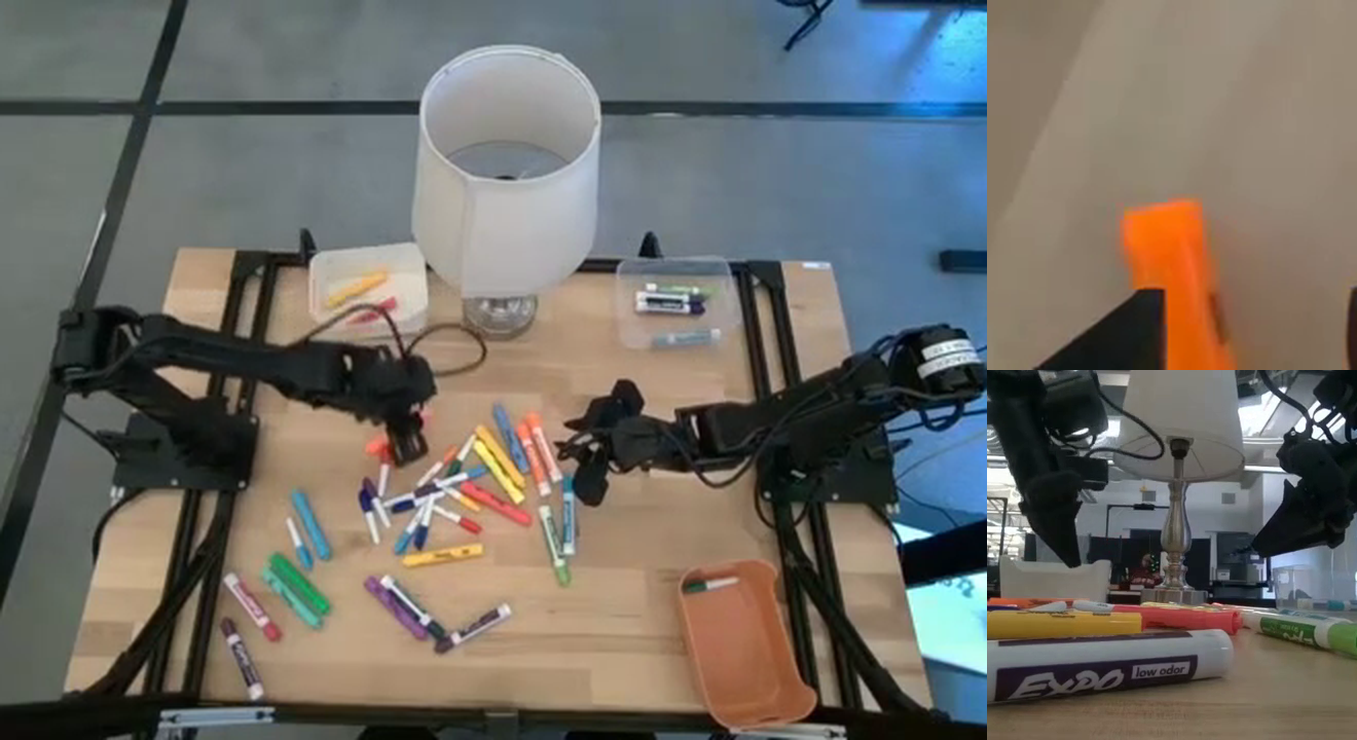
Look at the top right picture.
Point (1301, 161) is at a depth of 0.169 m.
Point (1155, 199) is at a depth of 0.170 m.
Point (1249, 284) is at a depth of 0.167 m.
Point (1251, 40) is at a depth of 0.172 m.
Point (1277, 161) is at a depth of 0.170 m.
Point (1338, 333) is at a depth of 0.165 m.
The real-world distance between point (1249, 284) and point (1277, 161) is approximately 0.030 m.
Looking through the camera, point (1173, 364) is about 0.151 m away.
